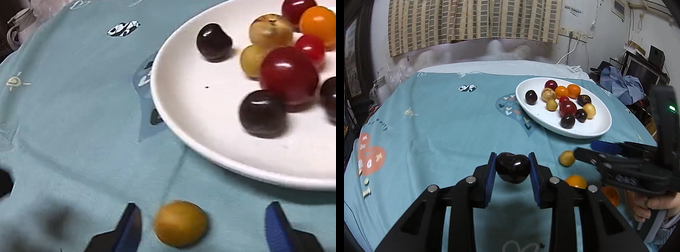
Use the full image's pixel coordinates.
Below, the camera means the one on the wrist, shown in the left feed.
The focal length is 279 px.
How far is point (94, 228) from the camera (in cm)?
16.9
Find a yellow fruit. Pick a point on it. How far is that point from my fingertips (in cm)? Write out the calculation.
Where the fingertips would meet: at (207, 215), depth ~ 12.9 cm
Yellow fruit: at (180, 223), depth ~ 14.3 cm
Forward = object depth - fingertip depth = 14.3 - 12.9 = 1.4 cm
Right of the fingertips ~ -1.4 cm
Down from the fingertips ~ 0.9 cm
Distance = sqrt(forward**2 + right**2 + down**2) = sqrt(1.4**2 + (-1.4)**2 + 0.9**2) = 2.2 cm
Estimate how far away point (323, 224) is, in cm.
13.5
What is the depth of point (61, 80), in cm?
32.1
